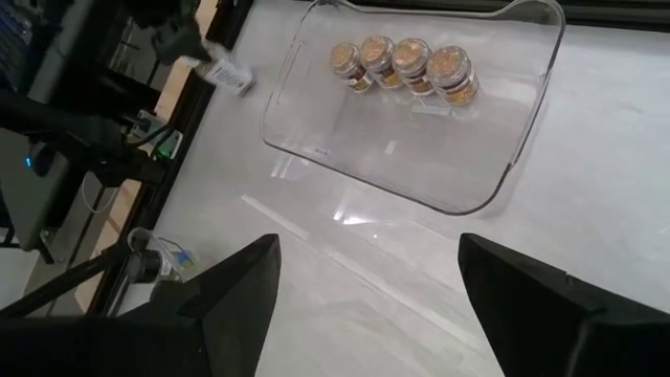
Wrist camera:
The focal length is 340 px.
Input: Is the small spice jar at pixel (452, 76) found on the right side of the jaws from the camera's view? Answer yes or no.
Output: yes
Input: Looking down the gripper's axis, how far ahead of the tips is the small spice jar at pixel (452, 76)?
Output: 0.233 m
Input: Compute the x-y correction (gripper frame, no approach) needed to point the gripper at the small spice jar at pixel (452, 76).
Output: right 0.092 m, then up 0.043 m
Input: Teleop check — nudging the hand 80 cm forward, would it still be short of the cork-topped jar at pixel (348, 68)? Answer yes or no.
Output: no
